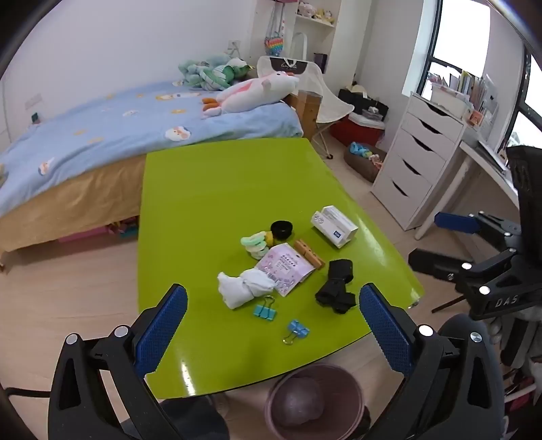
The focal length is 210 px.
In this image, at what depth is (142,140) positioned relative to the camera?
1.598 ft

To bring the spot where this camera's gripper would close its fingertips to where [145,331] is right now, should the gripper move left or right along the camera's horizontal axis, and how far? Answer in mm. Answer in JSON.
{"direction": "left", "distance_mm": 52}

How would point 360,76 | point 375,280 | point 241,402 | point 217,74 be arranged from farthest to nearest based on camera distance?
point 360,76, point 217,74, point 241,402, point 375,280

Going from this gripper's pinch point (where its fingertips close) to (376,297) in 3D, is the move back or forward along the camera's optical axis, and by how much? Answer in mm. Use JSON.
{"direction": "back", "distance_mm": 39}

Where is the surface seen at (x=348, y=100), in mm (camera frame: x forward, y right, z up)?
(1456, 636, 1102)

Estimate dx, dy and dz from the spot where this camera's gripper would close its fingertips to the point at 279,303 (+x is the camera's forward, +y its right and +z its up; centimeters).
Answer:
(14.1, 0.8, -6.5)

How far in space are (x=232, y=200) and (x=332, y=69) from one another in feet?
5.594

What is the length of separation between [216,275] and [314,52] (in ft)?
6.281

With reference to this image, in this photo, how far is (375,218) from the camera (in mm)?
1036

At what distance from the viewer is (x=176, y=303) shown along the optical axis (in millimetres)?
96

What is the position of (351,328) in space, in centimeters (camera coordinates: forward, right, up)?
(25.4, 10.8, -13.8)

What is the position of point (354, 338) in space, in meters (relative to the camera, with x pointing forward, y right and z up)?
(0.243, 0.111, -0.150)

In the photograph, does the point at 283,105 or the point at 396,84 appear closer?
the point at 283,105

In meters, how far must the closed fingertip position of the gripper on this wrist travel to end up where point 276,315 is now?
0.150

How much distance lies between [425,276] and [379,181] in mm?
613

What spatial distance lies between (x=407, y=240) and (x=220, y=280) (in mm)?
1065

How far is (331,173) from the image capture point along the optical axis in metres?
0.532

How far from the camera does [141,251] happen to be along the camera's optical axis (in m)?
0.299

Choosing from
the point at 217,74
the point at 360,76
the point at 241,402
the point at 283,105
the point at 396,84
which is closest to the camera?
the point at 241,402

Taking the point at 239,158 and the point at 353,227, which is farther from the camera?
the point at 239,158

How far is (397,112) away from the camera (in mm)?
1328

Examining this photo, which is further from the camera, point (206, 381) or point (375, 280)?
point (375, 280)

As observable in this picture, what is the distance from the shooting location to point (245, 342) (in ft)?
0.751

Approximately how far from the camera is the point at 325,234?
0.342 m

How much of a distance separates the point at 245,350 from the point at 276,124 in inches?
24.81

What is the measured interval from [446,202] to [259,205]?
3.136 feet

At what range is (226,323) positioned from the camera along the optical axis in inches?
9.54
